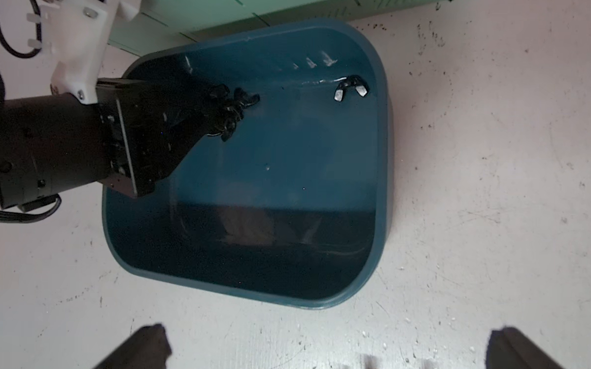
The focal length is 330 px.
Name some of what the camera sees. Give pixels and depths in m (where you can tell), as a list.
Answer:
- small black wing nut (240,103): 0.309 m
- dark teal storage box (381,171)

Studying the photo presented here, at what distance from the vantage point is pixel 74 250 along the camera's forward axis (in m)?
0.440

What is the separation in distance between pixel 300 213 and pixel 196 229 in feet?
0.382

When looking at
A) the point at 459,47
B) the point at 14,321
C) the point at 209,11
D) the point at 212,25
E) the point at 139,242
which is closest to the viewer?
the point at 459,47

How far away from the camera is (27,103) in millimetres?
213

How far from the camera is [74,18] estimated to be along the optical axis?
0.219 meters

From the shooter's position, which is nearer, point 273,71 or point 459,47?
point 459,47

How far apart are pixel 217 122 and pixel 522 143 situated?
250 millimetres

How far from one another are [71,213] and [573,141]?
1.704ft

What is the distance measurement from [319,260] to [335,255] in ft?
0.045

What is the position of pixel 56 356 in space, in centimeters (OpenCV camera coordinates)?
(-28.2, 19.0, 45.0)

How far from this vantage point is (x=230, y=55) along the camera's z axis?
0.263 metres

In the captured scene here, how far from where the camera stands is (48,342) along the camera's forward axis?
460 mm

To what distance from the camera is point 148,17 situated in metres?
0.283

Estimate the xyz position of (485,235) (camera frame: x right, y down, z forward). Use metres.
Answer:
(0.126, 0.031, 0.209)

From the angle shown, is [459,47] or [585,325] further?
[459,47]

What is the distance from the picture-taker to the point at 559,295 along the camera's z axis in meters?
0.188

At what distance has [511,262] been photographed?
0.201m
